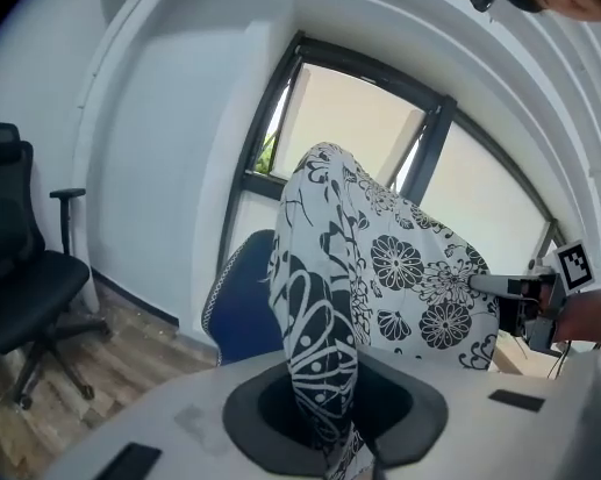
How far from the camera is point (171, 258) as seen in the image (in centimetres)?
67.5

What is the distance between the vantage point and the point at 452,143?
24.54 inches

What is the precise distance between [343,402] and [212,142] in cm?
70.9

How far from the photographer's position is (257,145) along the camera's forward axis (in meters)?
0.788

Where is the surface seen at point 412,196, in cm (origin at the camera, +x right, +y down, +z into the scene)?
(51.7, -21.4, 72.0)

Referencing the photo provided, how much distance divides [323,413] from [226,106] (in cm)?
79.5

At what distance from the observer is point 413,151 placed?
0.690 metres

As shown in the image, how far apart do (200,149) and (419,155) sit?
89.6 cm

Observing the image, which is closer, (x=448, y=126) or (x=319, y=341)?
(x=319, y=341)

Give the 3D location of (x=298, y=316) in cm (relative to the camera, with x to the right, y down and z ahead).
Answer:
(-0.2, 3.3, 7.2)

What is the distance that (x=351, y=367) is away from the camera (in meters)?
0.065

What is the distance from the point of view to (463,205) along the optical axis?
0.703 meters

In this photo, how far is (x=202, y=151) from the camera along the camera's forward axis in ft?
1.808

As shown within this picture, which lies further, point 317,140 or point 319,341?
point 317,140

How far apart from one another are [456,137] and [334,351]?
1.080 meters

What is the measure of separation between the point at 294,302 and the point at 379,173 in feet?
2.865

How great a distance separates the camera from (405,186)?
749mm

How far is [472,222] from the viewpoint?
71.6cm

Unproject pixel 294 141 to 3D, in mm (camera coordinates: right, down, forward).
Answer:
(-36, -471, 793)

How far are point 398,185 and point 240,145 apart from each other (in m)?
0.759
